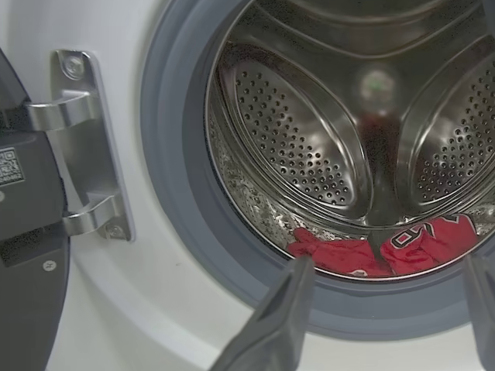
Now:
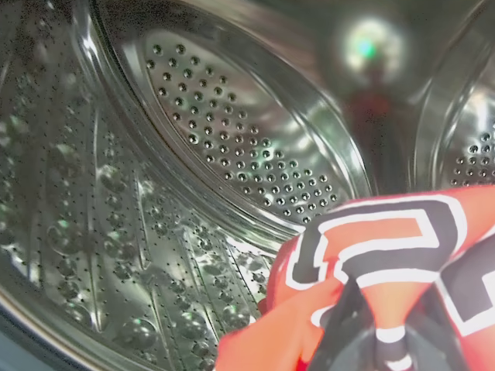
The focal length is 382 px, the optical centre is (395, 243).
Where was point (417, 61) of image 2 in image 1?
[403, 97]
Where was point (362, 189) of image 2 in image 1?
[362, 171]
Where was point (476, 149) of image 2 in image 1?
[436, 157]
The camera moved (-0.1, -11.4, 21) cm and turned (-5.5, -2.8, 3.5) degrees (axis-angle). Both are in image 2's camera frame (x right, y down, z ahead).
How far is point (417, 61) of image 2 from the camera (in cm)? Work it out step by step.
Match in image 1: (403, 97)
Lens distortion: small
Without the rotation = (403, 97) rotated by (5.5, 2.8, -3.5) degrees = (412, 52)
Shift in y = 52 - 61 = -9 px, too small to triangulate
Estimated depth ≈ 38.8 cm
